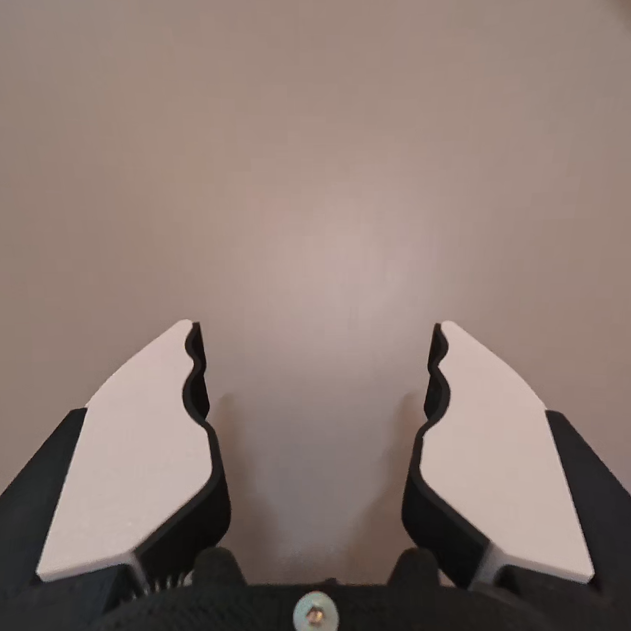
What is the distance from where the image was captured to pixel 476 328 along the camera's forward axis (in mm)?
201

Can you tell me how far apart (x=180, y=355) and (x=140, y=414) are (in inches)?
0.90

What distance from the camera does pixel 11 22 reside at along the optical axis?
0.27 metres

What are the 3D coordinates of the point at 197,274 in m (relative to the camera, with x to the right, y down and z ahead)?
(-0.064, -0.021, 0.217)

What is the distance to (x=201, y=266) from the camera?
0.22 m

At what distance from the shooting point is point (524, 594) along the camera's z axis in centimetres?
5.3

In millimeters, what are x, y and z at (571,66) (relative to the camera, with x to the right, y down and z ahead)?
(146, -141, 236)

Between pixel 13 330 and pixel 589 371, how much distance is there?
0.986 ft

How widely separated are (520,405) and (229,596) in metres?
0.07

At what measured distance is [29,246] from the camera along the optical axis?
0.23 meters

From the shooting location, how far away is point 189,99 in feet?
0.81

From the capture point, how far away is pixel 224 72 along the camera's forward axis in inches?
9.79

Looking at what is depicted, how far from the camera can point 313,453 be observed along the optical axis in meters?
0.19

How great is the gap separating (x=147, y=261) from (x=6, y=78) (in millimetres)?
157

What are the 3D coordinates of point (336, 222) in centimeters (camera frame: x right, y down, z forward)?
(1.2, -5.0, 22.0)

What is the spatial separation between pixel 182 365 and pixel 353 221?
14.5cm

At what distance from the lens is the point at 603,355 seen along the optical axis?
7.63 inches

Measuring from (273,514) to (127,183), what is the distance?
19.9 cm
